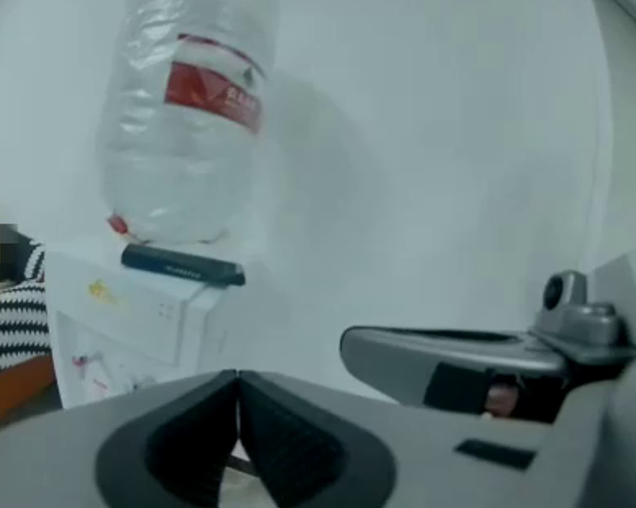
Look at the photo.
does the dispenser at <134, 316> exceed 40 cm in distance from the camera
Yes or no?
No.
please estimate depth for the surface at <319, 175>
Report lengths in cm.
I'd estimate 53.6 cm.
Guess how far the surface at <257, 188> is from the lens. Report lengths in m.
Its depth is about 0.534 m.
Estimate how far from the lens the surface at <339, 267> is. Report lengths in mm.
Roughly 577 mm.
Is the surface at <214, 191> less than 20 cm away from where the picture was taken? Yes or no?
No.
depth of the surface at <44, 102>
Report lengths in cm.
About 43.6 cm from the camera.
